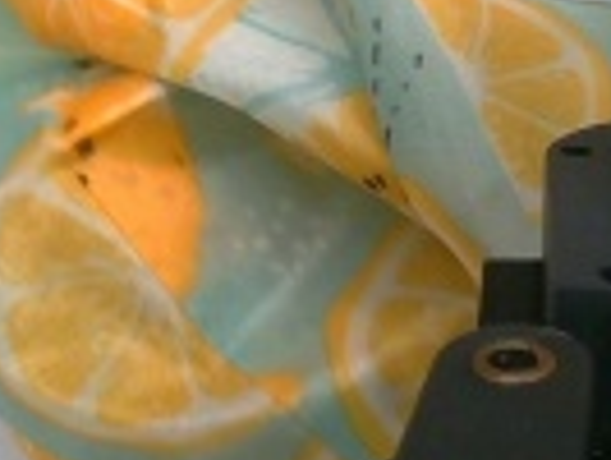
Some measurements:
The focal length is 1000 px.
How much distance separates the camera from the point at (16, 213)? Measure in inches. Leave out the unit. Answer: 5.6
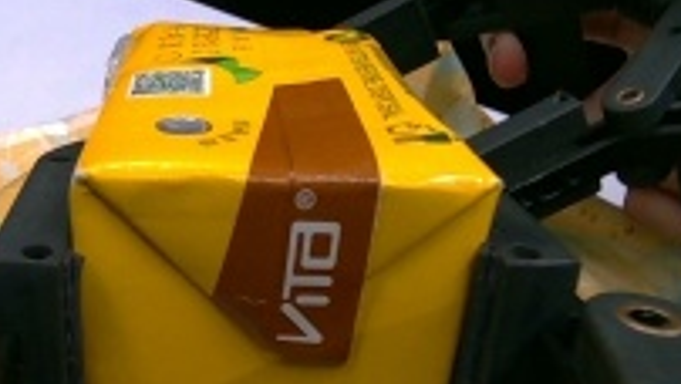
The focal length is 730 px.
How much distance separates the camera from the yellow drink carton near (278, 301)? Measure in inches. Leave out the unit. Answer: 3.1
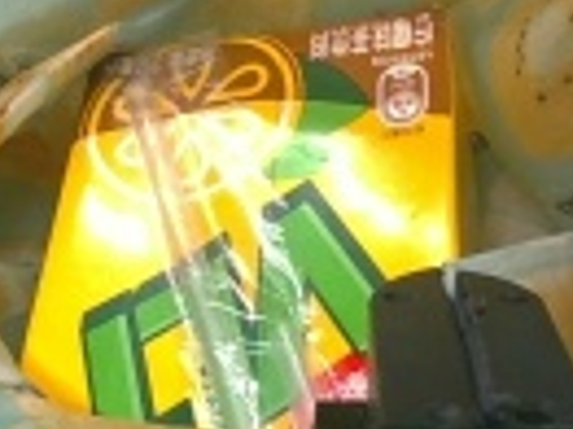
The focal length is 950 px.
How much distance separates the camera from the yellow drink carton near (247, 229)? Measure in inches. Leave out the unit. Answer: 5.7
